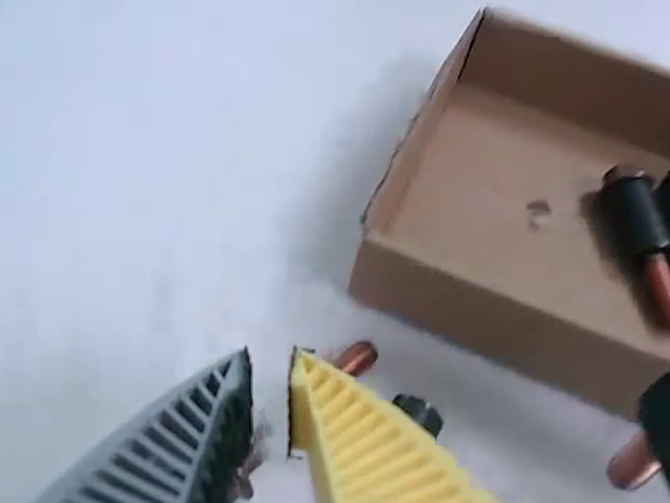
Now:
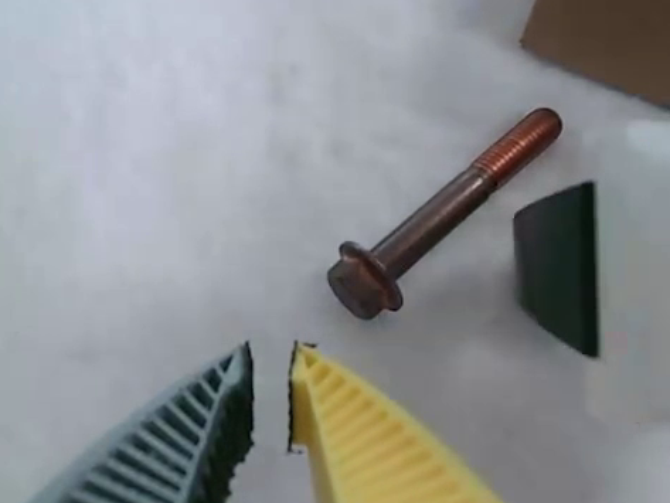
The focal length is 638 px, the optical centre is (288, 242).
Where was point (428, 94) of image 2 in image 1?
[283, 325]
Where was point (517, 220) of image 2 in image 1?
hidden
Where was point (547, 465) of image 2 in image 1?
out of view
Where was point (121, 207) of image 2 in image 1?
[32, 412]
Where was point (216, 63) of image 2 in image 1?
[122, 295]
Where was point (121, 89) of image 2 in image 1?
[43, 314]
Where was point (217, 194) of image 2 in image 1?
[115, 401]
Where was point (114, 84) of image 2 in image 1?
[37, 309]
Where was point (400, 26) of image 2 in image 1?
[264, 274]
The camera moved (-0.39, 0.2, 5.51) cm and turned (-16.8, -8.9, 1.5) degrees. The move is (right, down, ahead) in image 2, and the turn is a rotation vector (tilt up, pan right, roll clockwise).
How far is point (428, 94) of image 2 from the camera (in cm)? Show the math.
Same point in image 1: (283, 325)
Lens distortion: small
With the camera's turn undone = (283, 325) rotated by (16.8, 8.9, -1.5) degrees = (383, 135)
Parallax in x = 383 − 428 = -45 px
Pixels from centre = 383 − 288 = 95 px
Depth = (focal length × move right − pixels from centre × move ahead) ÷ parallax = (638 × (-0.39) − 95 × 5.51) ÷ (-45) = (-248.82 − 523.45) ÷ (-45) = -772.27 ÷ (-45) = 17.2 cm
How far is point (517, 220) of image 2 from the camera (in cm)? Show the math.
Same point in image 1: hidden, so can't triangulate
Depth by eye ≈ 14.6 cm
